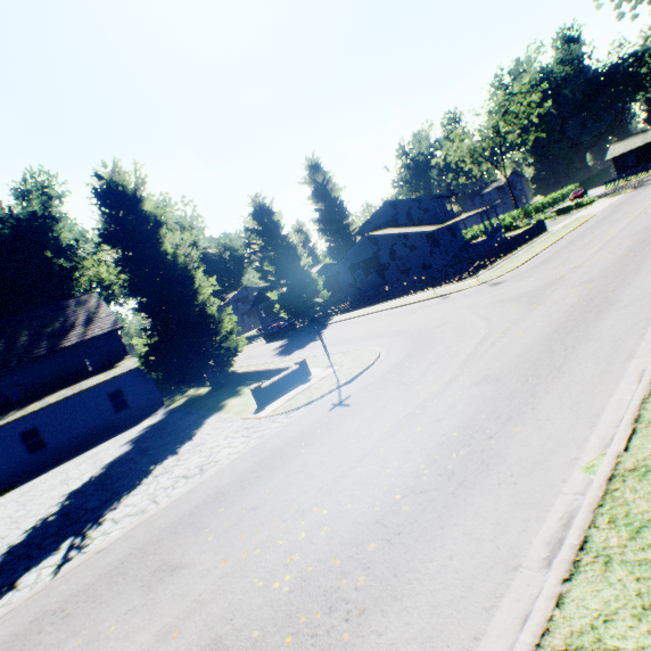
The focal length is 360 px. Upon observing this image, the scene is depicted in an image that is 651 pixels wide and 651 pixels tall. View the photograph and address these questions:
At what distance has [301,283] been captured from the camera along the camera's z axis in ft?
137

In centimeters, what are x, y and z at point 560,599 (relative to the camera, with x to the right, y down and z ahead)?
(234, 272, 370)

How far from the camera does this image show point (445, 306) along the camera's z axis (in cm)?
2026

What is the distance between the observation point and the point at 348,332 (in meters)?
25.0

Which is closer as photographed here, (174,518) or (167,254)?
(174,518)

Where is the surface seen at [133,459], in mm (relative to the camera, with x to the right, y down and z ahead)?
(-8321, 5795, 15817)

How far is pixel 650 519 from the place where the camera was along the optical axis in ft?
13.5

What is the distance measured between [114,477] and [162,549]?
8250mm

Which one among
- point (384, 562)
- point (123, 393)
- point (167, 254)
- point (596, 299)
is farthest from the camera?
point (123, 393)

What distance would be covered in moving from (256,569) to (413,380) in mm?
7001

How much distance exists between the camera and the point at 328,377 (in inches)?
610

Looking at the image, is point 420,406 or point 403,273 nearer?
point 420,406

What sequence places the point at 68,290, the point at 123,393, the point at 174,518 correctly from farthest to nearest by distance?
1. the point at 68,290
2. the point at 123,393
3. the point at 174,518

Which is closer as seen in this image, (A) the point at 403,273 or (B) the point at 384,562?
(B) the point at 384,562

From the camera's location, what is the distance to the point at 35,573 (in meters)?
8.96

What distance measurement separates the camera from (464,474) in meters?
6.25

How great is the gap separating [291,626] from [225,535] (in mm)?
3019

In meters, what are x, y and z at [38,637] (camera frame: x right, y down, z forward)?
(-5.14, 5.58, 6.56)

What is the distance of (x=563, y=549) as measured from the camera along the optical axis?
13.7 feet

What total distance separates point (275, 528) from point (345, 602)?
2.42 m

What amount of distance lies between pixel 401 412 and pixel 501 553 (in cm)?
498

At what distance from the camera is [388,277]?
38182 mm

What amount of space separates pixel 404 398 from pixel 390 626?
638 cm
